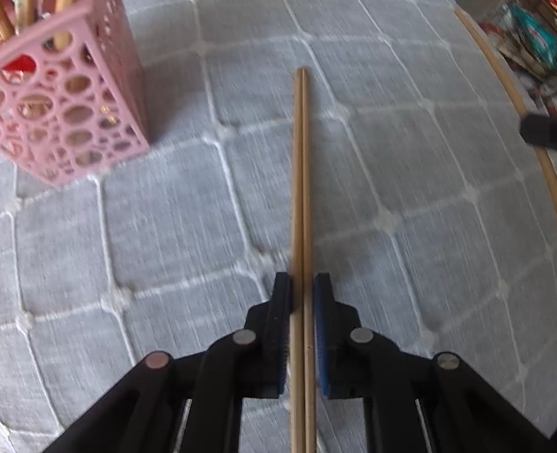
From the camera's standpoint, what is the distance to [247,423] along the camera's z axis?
110 millimetres

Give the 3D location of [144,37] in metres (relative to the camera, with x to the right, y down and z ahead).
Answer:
(-0.098, -0.130, 0.149)

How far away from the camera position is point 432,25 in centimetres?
19.2

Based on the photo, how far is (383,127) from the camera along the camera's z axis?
0.509 ft

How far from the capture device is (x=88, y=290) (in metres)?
0.115

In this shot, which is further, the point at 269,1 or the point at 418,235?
the point at 269,1

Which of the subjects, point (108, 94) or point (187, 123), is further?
point (187, 123)

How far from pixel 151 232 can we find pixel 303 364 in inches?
3.62

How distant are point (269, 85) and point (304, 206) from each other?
0.078m

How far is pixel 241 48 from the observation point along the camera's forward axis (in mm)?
156

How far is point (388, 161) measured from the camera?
150 mm

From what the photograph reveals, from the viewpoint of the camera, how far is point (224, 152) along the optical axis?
139mm

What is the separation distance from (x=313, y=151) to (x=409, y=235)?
0.225 ft

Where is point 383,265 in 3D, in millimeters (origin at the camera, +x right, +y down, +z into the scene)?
(53, 20, 135)

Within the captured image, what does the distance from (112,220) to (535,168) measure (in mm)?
317

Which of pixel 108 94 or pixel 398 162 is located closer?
pixel 108 94

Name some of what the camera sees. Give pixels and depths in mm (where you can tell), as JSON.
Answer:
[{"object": "grey quilted tablecloth", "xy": [406, 106], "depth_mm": 162}, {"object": "pink perforated holder", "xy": [57, 106]}]

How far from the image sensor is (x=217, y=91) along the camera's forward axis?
0.146 metres
